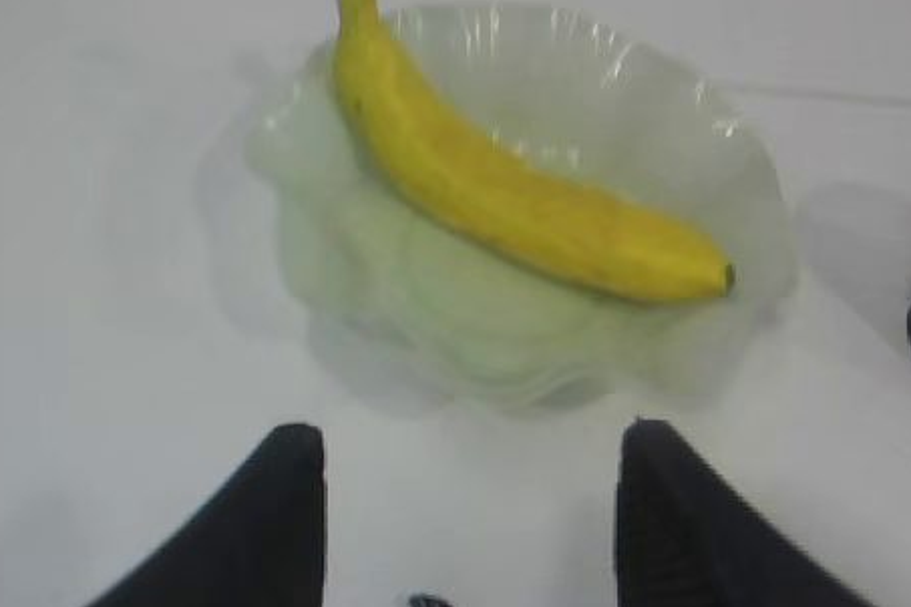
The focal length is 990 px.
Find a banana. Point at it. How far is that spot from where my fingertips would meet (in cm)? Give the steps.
Where the fingertips would meet: at (473, 493), depth ~ 12.0 cm
Banana: at (578, 234), depth ~ 41.0 cm
Forward = object depth - fingertip depth = 41.0 - 12.0 = 29.0 cm
Right of the fingertips ~ 4.9 cm
Down from the fingertips ~ -3.1 cm
Straight-line distance = sqrt(forward**2 + right**2 + down**2) = sqrt(29.0**2 + 4.9**2 + (-3.1)**2) = 29.6 cm
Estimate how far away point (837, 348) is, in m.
0.432
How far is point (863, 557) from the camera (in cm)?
36.6
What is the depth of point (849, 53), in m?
0.581
